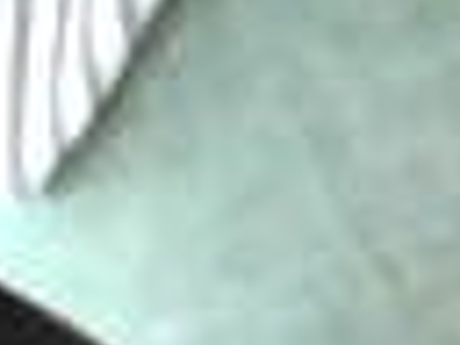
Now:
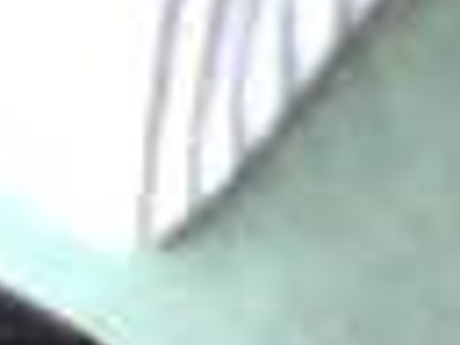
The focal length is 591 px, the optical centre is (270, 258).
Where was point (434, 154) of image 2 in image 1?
[279, 71]
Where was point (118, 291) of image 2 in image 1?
[16, 245]
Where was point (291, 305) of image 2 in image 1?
[163, 242]
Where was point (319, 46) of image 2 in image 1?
out of view
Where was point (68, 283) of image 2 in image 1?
out of view
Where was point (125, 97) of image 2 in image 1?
out of view
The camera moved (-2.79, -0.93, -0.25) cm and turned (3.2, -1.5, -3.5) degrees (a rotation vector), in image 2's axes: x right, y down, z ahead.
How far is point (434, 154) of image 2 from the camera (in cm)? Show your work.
In image 1: (279, 71)
Lens distortion: too large to triangulate
Depth ≈ 12.1 cm
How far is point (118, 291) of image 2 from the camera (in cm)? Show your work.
In image 1: (16, 245)
Lens distortion: too large to triangulate
Depth ≈ 17.9 cm
